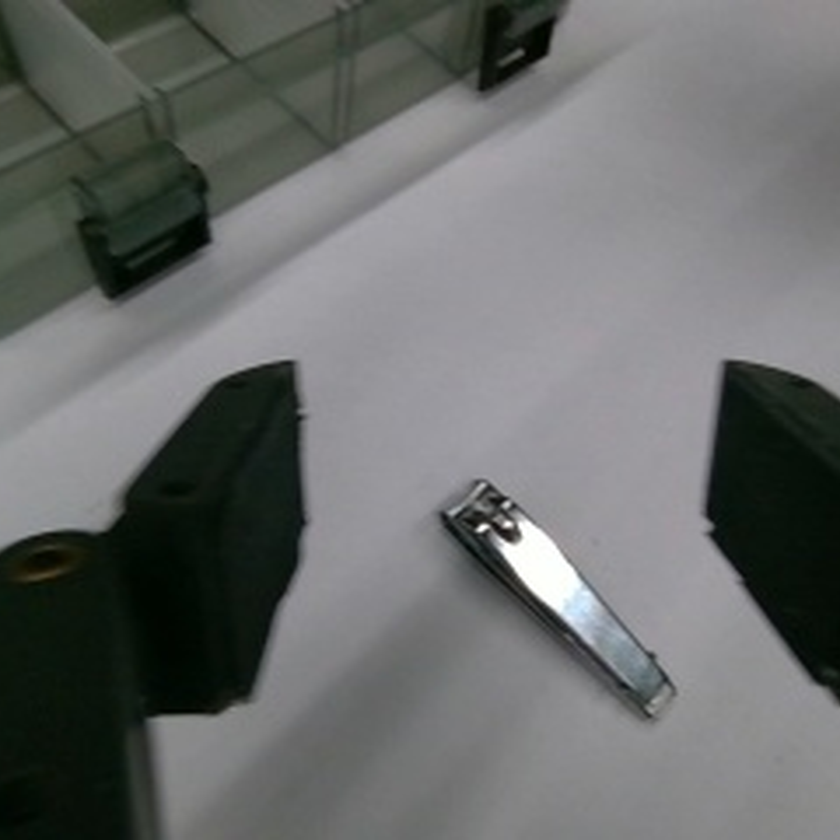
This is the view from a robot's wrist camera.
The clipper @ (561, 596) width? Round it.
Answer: 1 cm
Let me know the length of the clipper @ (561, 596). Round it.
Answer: 6 cm
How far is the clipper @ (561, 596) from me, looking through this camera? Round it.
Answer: 15 cm
